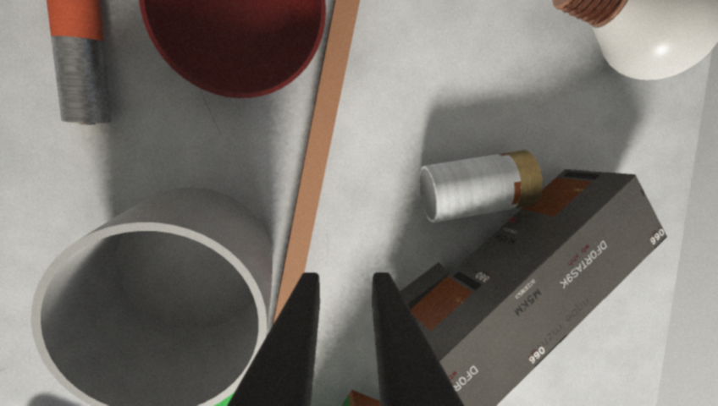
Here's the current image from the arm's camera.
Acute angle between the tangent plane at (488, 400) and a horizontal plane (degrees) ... 10
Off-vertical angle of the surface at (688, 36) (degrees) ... 67
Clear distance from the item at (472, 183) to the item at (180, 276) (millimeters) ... 94
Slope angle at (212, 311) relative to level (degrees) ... 0
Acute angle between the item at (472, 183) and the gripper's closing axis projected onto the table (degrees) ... 8
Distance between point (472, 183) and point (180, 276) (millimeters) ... 174
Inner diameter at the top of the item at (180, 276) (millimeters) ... 86
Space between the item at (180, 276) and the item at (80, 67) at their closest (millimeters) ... 42
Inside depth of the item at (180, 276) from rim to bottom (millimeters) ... 67
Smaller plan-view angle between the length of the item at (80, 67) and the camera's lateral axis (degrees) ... 87
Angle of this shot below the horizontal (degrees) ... 73
